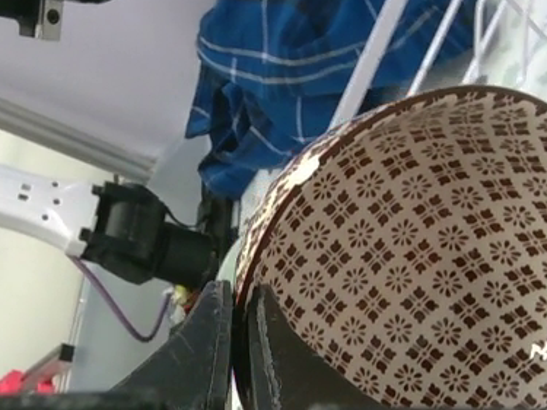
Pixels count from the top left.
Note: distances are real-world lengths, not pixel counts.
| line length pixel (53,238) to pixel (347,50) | 323 mm |
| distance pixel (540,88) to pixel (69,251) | 417 mm |
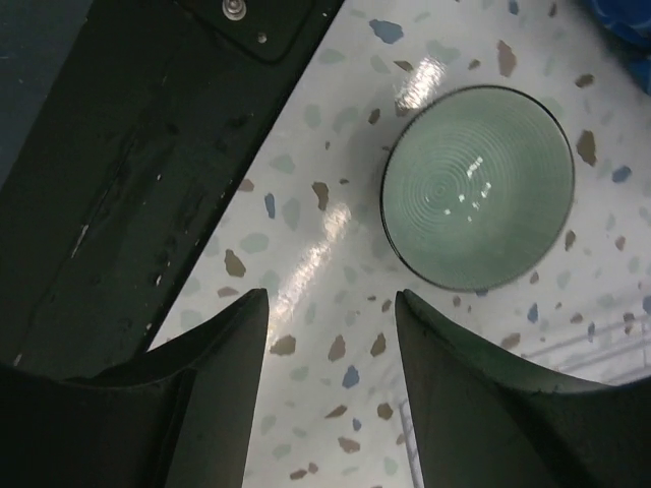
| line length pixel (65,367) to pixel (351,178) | 225 mm |
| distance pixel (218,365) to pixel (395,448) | 279 mm |
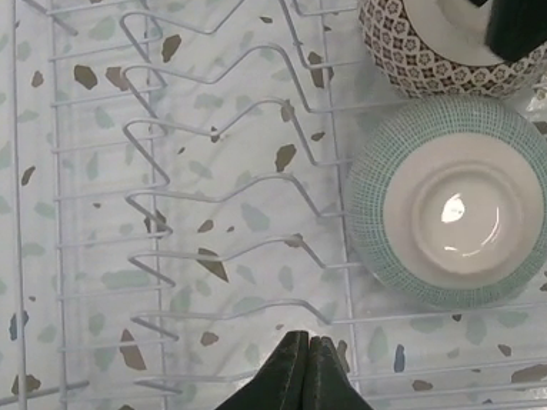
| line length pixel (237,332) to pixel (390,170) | 142 mm |
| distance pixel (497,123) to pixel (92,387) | 281 mm |
